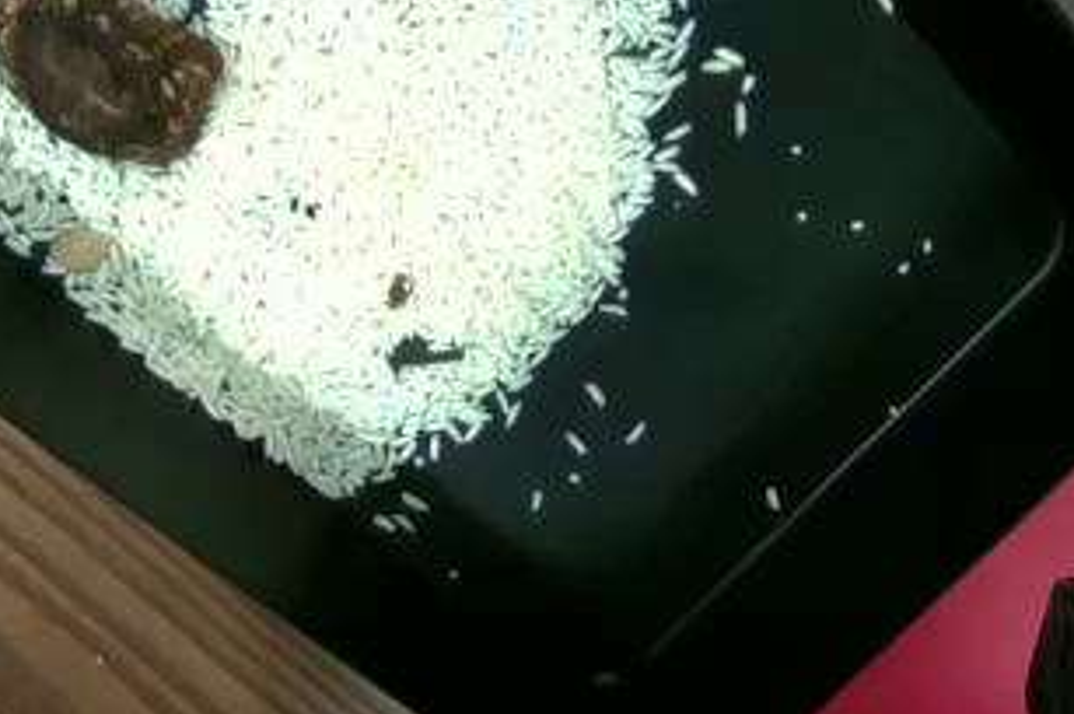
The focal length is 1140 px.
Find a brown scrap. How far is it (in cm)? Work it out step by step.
Pixel: (113, 75)
Endpoints: (49, 128), (147, 5)
Size in pixels = √((147 − 49)² + (128 − 5)²) = 157 px
True size ≈ 3.1 cm
Depth = focal length × true size ÷ size in pixels = 1140 × 3.1 ÷ 157 = 22.5 cm
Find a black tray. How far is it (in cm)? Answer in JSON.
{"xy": [666, 614], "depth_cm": 28.2}
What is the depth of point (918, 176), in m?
0.257
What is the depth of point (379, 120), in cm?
23.5
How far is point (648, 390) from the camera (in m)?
0.262
